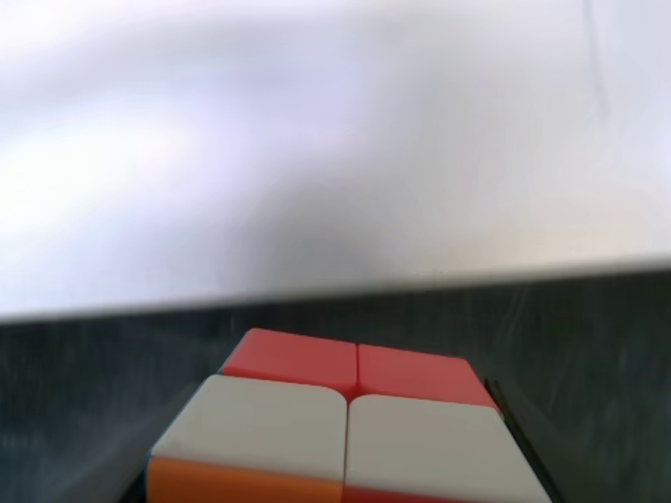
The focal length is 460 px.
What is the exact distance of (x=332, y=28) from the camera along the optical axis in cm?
17.1

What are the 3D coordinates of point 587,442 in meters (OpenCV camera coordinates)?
(0.131, 0.099, 0.243)

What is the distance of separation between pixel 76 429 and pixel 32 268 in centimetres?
11.6

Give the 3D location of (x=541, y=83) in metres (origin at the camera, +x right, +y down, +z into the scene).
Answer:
(0.078, -0.064, 0.178)

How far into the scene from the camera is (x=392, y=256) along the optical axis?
158 mm

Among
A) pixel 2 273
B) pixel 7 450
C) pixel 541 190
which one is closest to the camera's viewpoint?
pixel 2 273

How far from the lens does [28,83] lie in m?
0.15

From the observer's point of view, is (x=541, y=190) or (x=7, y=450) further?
(x=7, y=450)

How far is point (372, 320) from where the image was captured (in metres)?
0.24

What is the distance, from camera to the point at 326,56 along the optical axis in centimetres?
16.8

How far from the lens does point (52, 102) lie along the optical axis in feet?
0.50

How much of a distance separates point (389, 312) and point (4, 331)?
197 millimetres

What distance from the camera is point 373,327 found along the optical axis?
0.24m

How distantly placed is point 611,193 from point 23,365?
274mm

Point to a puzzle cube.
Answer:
[347,428]

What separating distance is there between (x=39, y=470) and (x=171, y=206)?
0.16 metres

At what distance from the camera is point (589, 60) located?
0.18m

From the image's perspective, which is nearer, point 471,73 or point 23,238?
point 23,238
